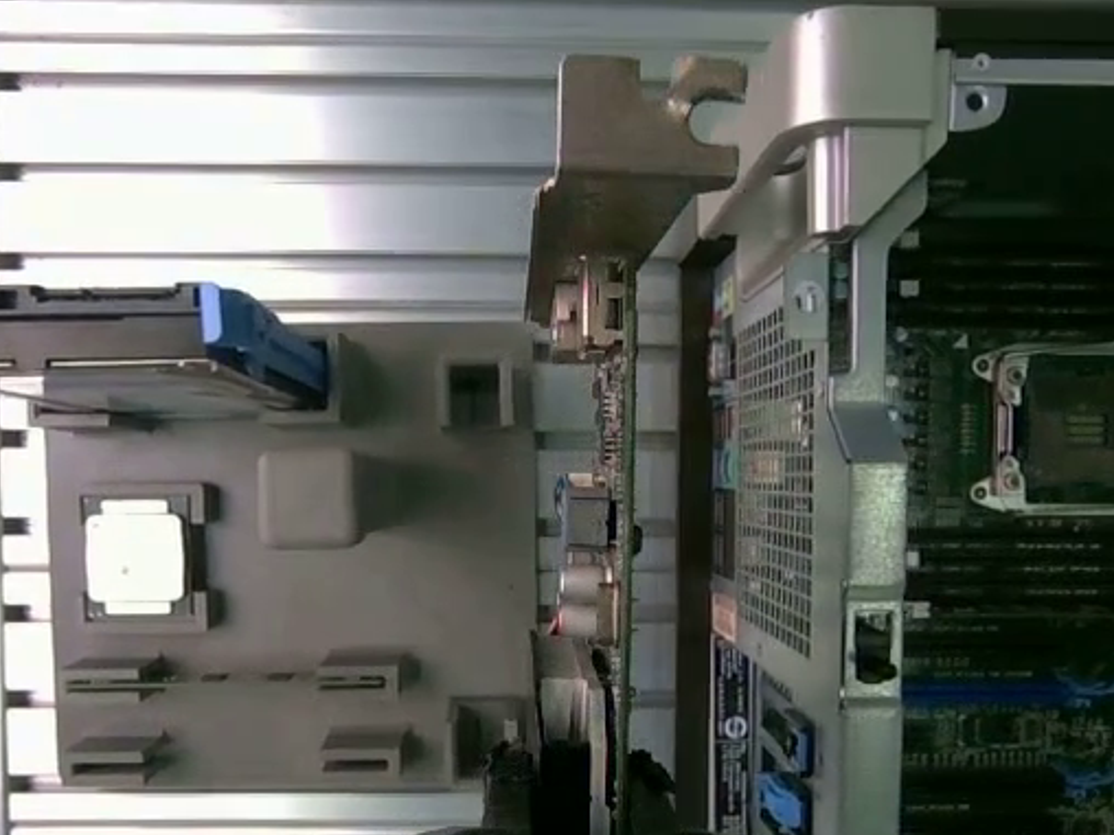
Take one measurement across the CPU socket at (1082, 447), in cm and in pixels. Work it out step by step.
Physical size ≈ 7.3 cm
Opposite edges: (1082, 347), (1082, 513)
Apparent size = 513 - 347 = 166 px
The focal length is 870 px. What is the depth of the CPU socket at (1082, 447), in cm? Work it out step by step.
Depth = focal length × physical size / apparent size = 870 × 7.3 / 166 = 38.3 cm
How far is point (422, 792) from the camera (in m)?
0.399
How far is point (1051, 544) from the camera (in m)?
0.380
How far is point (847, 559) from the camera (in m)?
0.229
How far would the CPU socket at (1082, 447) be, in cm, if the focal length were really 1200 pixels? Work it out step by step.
Depth = focal length × physical size / apparent size = 1200 × 7.3 / 166 = 52.8 cm
